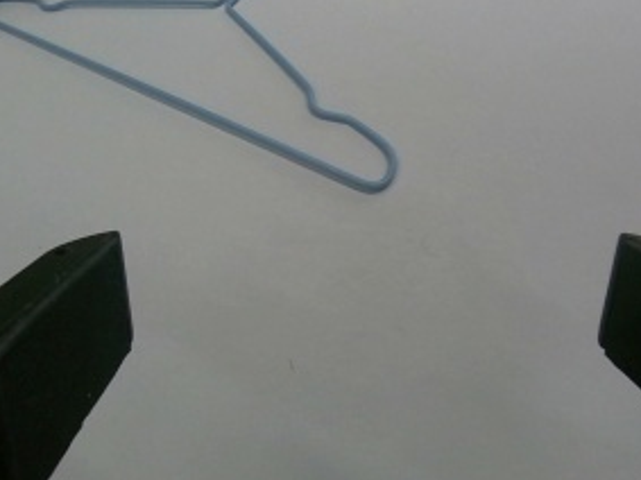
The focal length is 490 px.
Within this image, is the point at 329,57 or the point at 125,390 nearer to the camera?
the point at 125,390

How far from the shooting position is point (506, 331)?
0.672ft

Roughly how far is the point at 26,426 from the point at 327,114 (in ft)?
0.82

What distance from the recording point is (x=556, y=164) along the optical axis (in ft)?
0.83

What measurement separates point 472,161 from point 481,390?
121mm

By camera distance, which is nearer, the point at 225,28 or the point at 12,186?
the point at 12,186

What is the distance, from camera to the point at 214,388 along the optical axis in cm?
20.3

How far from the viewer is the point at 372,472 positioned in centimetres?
18.0

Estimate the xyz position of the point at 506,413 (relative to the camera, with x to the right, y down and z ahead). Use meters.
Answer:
(0.070, 0.065, 0.187)

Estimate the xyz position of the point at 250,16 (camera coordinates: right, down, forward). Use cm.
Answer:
(-5.2, -16.5, 35.9)

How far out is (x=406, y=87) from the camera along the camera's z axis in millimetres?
298

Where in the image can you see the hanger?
(227, 3)

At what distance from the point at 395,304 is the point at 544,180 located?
104mm

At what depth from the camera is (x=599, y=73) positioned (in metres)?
0.29

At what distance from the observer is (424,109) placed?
0.28 meters

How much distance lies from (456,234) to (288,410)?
0.11 m

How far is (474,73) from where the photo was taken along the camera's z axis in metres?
0.30

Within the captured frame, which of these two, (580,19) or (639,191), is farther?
(580,19)
